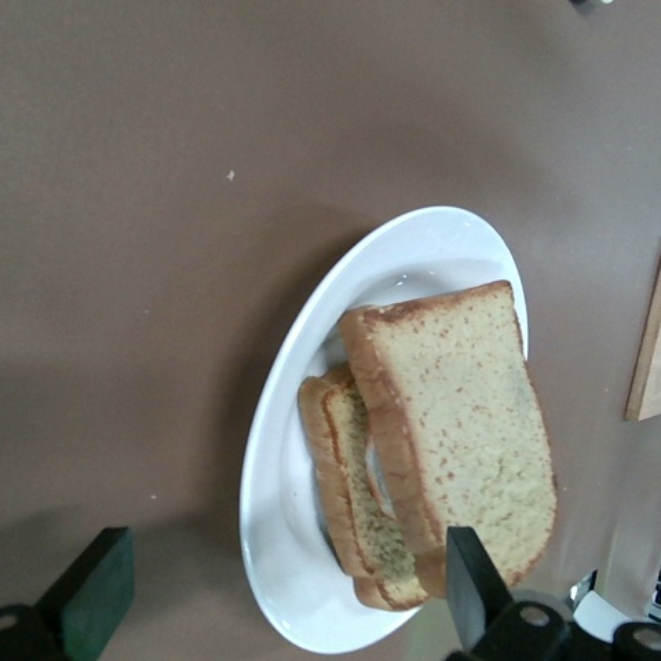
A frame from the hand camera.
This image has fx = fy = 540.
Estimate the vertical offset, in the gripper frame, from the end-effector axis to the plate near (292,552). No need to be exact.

Shift 3 cm down to line up.

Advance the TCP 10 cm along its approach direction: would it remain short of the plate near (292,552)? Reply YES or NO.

NO

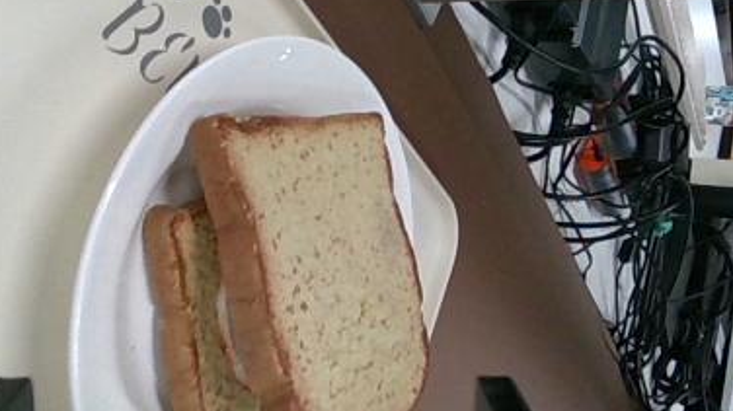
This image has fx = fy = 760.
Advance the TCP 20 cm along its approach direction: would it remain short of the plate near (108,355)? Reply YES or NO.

NO

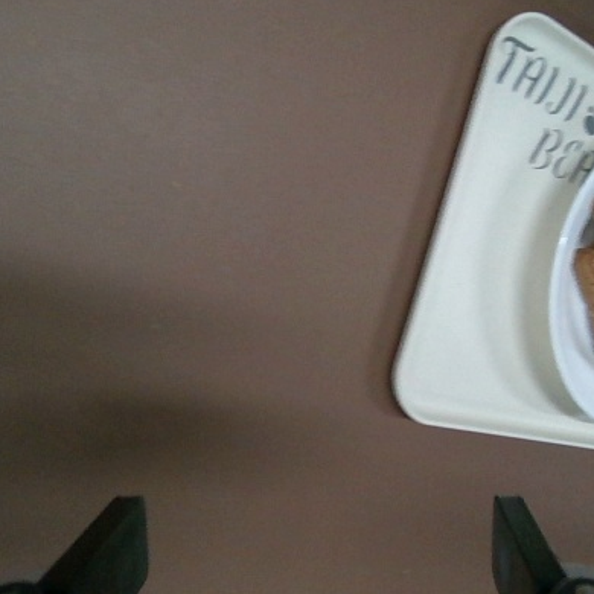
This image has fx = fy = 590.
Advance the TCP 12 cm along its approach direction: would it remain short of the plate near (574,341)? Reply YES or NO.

YES

